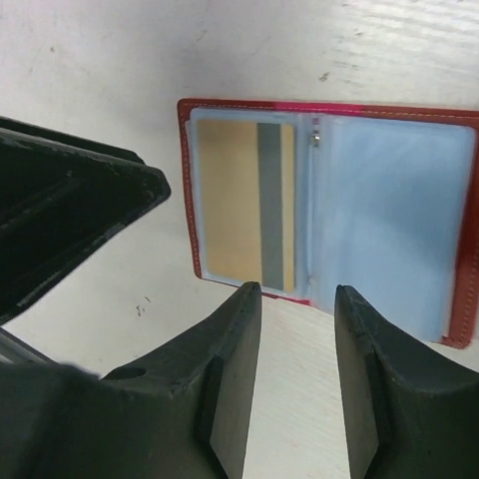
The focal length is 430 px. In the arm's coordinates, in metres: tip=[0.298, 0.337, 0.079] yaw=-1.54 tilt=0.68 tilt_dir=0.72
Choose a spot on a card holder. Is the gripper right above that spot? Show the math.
Card holder: pixel (341, 192)
Going straight down, the gripper lands at: (361, 233)
Gap right in the picture ≈ -0.011 m
Gap up in the picture ≈ 0.018 m
Picture right, in the arm's axes = (cos(yaw), sin(yaw)) = (cos(-1.54), sin(-1.54)) = (0.031, -1.000)
Picture up, in the arm's axes = (-sin(yaw), cos(yaw)) = (1.000, 0.031)
Move = gap right × picture right + gap up × picture up = -0.011 × (0.031, -1.000) + 0.018 × (1.000, 0.031) = (0.018, 0.012) m
Target = tip + move = (0.298, 0.337) + (0.018, 0.012) = (0.316, 0.349) m
Length of the move = √(0.018² + 0.012²) = 0.022 m
Lined up (within 0.02 m)? 0.022 ≥ 0.02, so no
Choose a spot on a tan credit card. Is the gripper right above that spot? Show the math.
Tan credit card: pixel (244, 149)
Going straight down, the gripper lands at: (361, 233)
Gap right in the picture ≈ -0.065 m
Gap up in the picture ≈ 0.034 m
Picture right, in the arm's axes = (cos(yaw), sin(yaw)) = (cos(-1.54), sin(-1.54)) = (0.031, -1.000)
Picture up, in the arm's axes = (-sin(yaw), cos(yaw)) = (1.000, 0.031)
Move = gap right × picture right + gap up × picture up = -0.065 × (0.031, -1.000) + 0.034 × (1.000, 0.031) = (0.032, 0.066) m
Target = tip + move = (0.298, 0.337) + (0.032, 0.066) = (0.330, 0.403) m
Length of the move = √(0.032² + 0.066²) = 0.073 m
Lined up (within 0.02 m)? 0.073 ≥ 0.02, so no
